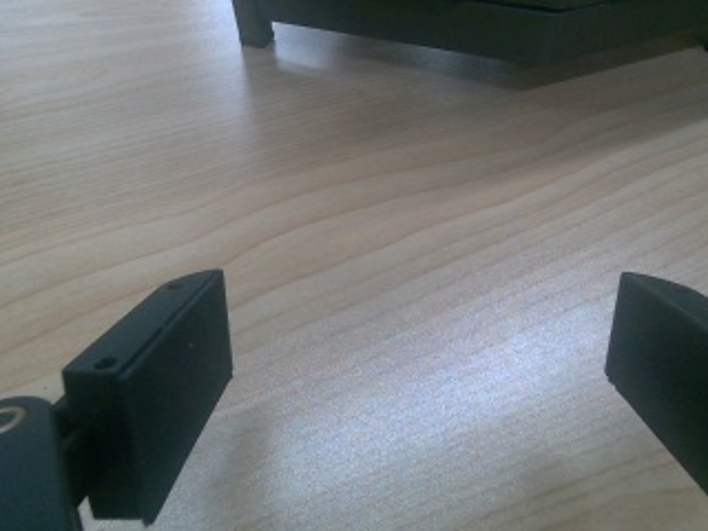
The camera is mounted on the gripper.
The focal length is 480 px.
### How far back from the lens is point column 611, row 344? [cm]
7.6 cm.

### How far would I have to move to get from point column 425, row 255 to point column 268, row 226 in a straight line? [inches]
1.5 in.

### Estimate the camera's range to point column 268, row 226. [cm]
11.8 cm.

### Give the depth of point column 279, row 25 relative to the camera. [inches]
7.5 in.

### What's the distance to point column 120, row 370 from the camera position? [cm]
5.5 cm.

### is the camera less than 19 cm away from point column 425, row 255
Yes.

